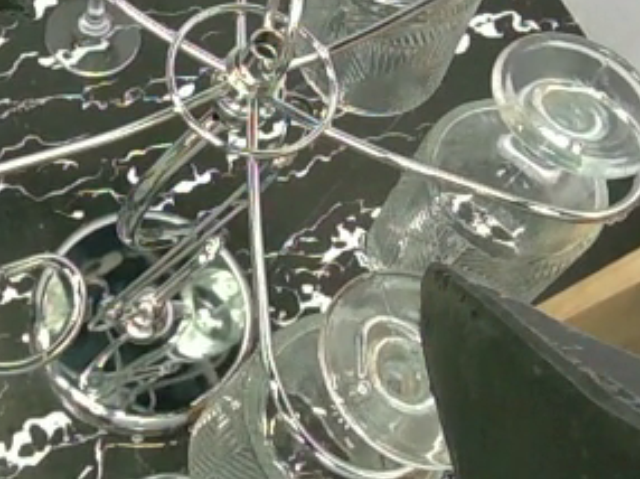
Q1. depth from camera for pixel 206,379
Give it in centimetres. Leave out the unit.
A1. 55.7

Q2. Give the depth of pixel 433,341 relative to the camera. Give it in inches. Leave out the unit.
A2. 5.8

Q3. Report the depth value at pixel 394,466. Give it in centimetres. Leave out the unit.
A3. 24.0

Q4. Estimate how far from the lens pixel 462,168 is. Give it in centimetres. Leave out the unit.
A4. 30.7

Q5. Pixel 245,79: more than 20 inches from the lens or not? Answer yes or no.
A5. no

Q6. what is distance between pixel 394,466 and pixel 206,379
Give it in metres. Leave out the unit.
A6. 0.331

